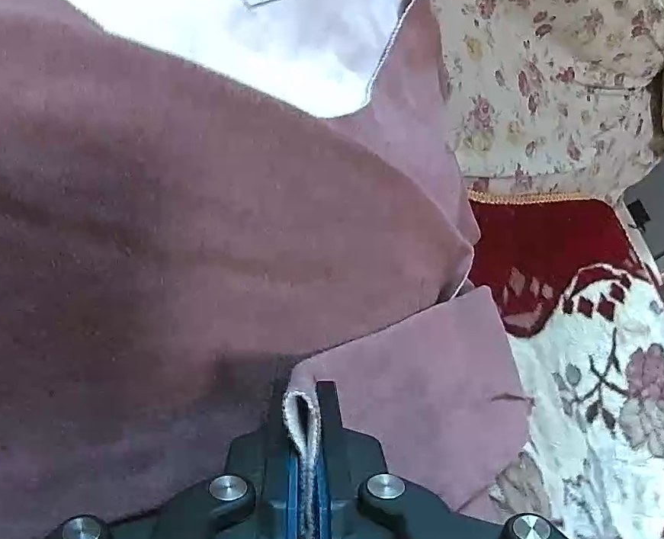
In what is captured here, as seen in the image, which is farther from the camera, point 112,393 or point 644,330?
point 644,330

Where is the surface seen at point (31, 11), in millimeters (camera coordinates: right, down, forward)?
(-67, -60, 80)

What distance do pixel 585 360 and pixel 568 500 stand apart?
18.5 cm

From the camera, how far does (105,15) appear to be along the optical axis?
3.71 inches

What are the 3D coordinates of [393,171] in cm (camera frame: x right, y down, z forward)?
(2.4, -3.8, 18.0)

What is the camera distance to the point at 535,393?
395 millimetres

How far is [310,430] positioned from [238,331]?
3.8cm

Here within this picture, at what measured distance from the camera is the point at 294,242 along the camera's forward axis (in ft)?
0.460

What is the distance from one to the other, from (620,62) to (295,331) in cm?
59.8

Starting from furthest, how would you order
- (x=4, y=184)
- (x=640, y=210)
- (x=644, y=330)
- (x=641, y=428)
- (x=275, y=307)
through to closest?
1. (x=640, y=210)
2. (x=644, y=330)
3. (x=641, y=428)
4. (x=275, y=307)
5. (x=4, y=184)

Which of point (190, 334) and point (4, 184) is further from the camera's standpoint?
point (190, 334)

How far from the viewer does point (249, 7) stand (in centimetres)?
13.0

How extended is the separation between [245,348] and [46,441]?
60mm

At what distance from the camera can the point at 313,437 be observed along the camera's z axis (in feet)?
0.327

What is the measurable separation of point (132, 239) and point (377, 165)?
9.9 centimetres

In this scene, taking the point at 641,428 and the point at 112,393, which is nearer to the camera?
the point at 112,393

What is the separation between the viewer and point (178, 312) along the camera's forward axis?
111 millimetres

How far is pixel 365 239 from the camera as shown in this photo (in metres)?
0.169

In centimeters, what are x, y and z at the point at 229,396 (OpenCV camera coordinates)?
(-2.8, 3.5, 12.4)

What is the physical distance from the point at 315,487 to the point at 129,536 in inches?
1.52

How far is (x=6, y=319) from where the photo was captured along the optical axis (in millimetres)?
79

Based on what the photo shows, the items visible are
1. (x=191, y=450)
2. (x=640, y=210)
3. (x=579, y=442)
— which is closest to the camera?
(x=191, y=450)

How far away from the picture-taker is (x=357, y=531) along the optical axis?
0.243ft
